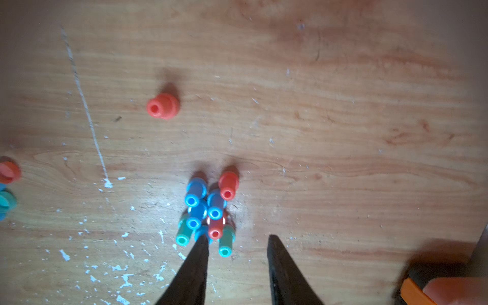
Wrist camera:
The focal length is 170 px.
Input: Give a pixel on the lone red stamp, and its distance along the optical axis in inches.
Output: <163, 106>, 6.6 inches
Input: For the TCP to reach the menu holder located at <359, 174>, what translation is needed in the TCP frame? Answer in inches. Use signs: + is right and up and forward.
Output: not in the image
